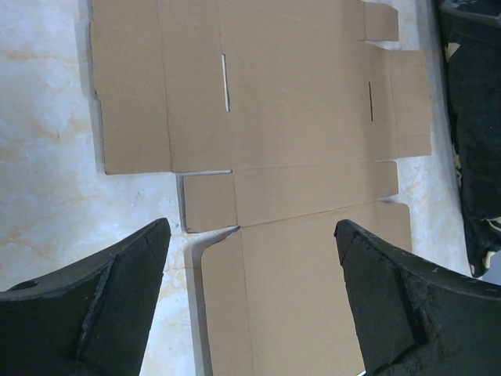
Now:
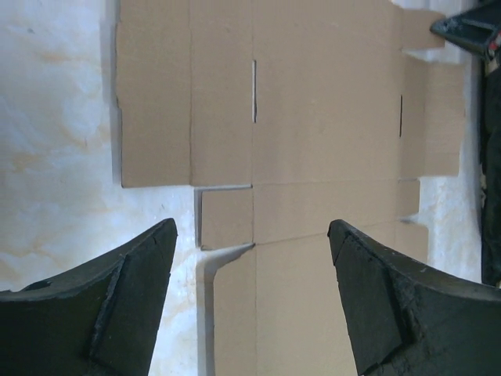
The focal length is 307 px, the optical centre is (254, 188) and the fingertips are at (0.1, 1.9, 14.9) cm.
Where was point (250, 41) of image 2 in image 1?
[218, 36]
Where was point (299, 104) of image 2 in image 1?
[270, 93]
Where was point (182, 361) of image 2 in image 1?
[170, 346]
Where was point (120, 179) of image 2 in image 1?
[103, 167]
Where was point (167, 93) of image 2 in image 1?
[141, 86]
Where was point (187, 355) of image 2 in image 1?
[177, 340]
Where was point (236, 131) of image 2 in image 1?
[212, 120]
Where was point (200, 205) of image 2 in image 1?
[183, 190]
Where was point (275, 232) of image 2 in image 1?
[258, 214]
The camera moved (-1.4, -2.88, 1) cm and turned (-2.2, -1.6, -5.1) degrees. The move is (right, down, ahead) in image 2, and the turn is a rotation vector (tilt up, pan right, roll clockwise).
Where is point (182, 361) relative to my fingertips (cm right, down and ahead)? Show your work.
Match in image 1: (170, 346)
Lens distortion: small
Without the rotation = (170, 346) rotated by (2.2, 1.6, 5.1) degrees = (168, 323)
Disparity in y = 323 - 361 = -38 px
Pixels from centre = 323 - 188 = 135 px
Depth = (focal length · move down - pixels from centre · move ahead) / disparity = (307 · (-2.88) - 135 · 1) / (-38) = (-884.16 - 135) / (-38) = -1019.16 / (-38) = 26.8 cm
Right of the camera ≈ -6.4 cm
Down from the camera ≈ 15.3 cm
Offset = (right, down, depth) - fingertips = (-6.4, 15.3, 26.8) - (0.1, 1.9, 14.9) = (-6.5, 13.4, 11.9) cm
Would the fingertips close on that exact spot? no
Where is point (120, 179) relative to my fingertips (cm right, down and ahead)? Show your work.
Match in image 1: (103, 167)
Lens distortion: small
Without the rotation = (103, 167) rotated by (2.2, 1.6, 5.1) degrees = (116, 143)
Disparity in y = 143 - 179 = -36 px
Pixels from centre = 143 - 188 = -45 px
Depth = (focal length · move down - pixels from centre · move ahead) / disparity = (307 · (-2.88) - (-45) · 1) / (-36) = (-884.16 - (-45)) / (-36) = -839.16 / (-36) = 23.3 cm
Right of the camera = (x - centre x) · depth / focal length = (120 - 254) · 23.3 / 307 = -10.2 cm
Down from the camera = (y - centre y) · depth / focal length = (179 - 188) · 23.3 / 307 = -0.7 cm
Offset = (right, down, depth) - fingertips = (-10.2, -0.7, 23.3) - (0.1, 1.9, 14.9) = (-10.3, -2.6, 8.4) cm
Would the fingertips close on that exact spot? no
